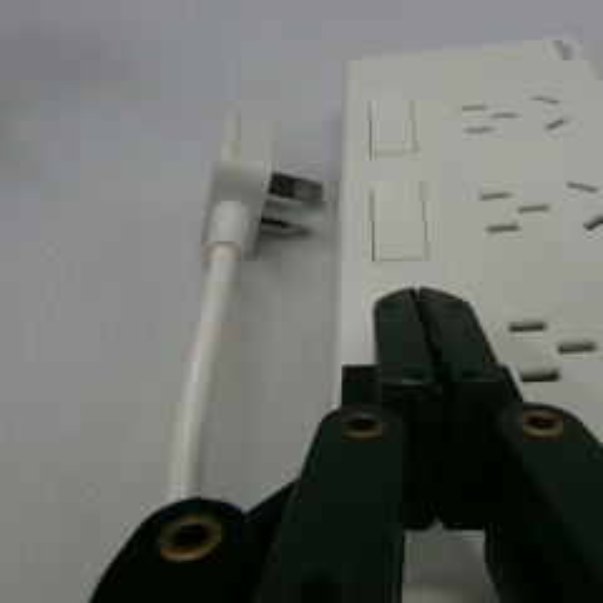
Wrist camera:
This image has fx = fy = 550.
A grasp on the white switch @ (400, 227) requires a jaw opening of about 1.3 cm.
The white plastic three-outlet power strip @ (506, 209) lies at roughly 14.2 cm from the camera.
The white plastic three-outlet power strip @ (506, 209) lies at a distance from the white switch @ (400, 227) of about 2.8 cm.
